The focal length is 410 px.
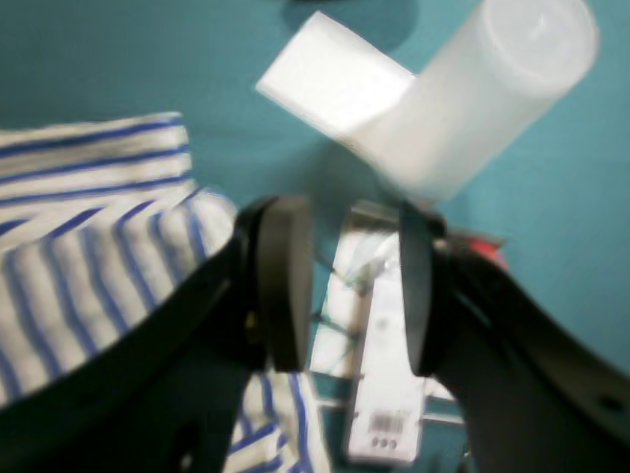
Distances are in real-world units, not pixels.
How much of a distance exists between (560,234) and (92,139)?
0.35 m

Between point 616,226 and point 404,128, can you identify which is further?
point 616,226

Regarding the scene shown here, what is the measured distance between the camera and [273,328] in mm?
90

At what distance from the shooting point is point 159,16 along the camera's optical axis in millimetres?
293

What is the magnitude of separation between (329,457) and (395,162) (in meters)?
0.20

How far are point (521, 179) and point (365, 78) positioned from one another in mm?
151

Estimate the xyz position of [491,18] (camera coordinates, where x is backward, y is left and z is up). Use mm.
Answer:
(-182, -80, 99)

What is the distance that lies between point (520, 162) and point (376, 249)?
15.0 centimetres

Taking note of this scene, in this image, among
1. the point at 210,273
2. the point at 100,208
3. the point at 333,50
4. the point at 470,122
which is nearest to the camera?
the point at 210,273

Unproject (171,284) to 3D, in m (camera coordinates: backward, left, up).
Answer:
(-0.257, 0.086, -0.029)

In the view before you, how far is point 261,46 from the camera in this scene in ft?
0.99

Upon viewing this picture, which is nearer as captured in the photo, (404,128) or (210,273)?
(210,273)

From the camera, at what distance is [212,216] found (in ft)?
0.89

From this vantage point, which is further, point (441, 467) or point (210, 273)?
point (441, 467)

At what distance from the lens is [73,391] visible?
0.190ft

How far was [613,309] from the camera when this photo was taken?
31.8cm

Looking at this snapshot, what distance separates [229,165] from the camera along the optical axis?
0.921 feet

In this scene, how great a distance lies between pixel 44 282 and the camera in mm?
246

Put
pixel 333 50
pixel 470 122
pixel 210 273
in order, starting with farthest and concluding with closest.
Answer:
1. pixel 333 50
2. pixel 470 122
3. pixel 210 273

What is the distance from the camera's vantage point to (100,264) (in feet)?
0.83

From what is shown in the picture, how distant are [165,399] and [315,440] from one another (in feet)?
0.69

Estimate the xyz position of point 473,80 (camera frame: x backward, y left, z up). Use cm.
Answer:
(-19.8, -7.8, 7.7)
